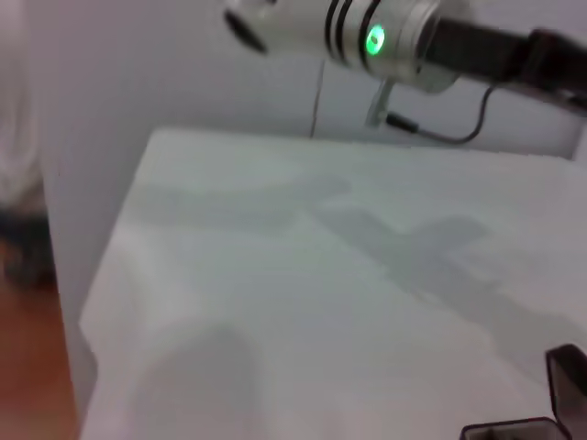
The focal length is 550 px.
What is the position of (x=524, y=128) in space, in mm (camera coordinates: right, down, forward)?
(326, -135, 815)

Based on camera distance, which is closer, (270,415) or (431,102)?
(270,415)

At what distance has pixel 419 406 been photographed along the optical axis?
0.330 metres

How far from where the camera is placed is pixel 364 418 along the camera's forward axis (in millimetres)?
315

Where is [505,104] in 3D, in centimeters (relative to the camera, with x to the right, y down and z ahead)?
(29.1, -16.5, 79.1)

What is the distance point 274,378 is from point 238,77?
0.488 meters

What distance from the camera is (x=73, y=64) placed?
0.692 meters

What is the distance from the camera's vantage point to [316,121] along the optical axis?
0.771 metres

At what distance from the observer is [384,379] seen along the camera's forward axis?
1.131ft

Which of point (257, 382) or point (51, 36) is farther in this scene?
point (51, 36)

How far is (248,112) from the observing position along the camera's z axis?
0.751 m

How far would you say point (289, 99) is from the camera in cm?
74.9

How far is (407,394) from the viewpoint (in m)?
0.337

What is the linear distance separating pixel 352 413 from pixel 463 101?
578 millimetres

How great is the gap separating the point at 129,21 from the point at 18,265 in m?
0.831

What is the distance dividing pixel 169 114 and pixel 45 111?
0.155 metres

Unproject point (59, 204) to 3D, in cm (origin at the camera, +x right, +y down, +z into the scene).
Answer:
(-34.3, -2.4, 80.0)

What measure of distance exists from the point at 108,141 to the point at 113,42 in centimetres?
13.4

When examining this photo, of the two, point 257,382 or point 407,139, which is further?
point 407,139

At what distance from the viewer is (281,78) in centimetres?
73.2

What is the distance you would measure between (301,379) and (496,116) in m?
0.597
